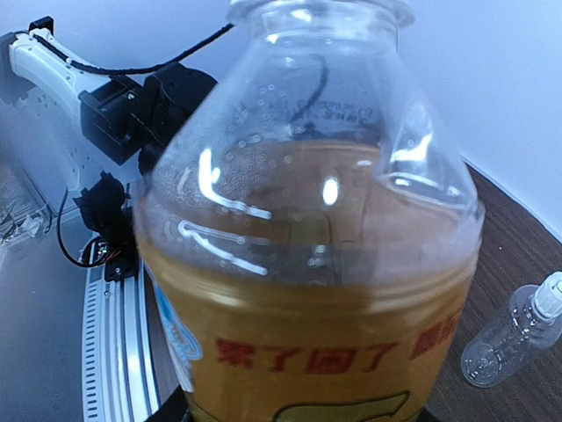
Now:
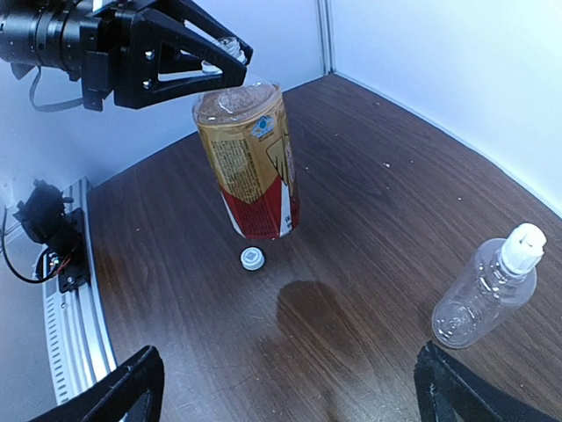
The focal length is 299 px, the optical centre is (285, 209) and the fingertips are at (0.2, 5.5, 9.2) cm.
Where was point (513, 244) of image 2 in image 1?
[545, 289]
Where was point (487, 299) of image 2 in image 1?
[515, 342]
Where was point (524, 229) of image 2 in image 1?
[557, 277]
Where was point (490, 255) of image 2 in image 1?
[524, 299]
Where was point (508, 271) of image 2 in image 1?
[539, 314]
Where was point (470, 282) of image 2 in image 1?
[500, 326]
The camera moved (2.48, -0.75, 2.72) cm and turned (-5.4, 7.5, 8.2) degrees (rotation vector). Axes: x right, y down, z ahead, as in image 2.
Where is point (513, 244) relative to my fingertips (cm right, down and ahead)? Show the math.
In image 1: (545, 289)
Lens distortion: too large to triangulate
Estimated depth ≈ 18.1 cm
Right of the camera ≈ 17.4 cm
Down from the camera ≈ 2.6 cm
From the fingertips = (right, down, depth) - fingertips = (17.4, 2.6, 18.1) - (0.2, 5.5, 9.2) = (17.2, -2.9, 8.9) cm
If I closed now, would that point be between the fingertips? no
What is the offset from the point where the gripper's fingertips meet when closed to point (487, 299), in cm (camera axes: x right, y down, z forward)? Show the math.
In image 1: (515, 342)
Lens distortion: too large to triangulate
Estimated depth ≈ 20.2 cm
Right of the camera ≈ 16.9 cm
Down from the camera ≈ 7.5 cm
From the fingertips = (right, down, depth) - fingertips = (16.9, 7.5, 20.2) - (0.2, 5.5, 9.2) = (16.7, 2.0, 11.0) cm
If I closed now, would that point be between the fingertips? no
